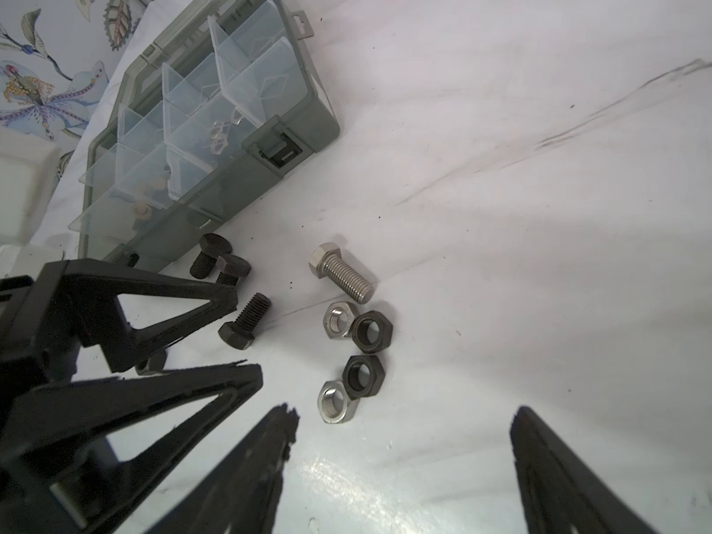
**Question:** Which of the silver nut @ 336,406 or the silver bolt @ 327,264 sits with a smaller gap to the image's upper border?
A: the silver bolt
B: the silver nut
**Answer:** A: the silver bolt

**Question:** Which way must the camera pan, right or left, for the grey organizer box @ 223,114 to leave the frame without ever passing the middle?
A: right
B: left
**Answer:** A: right

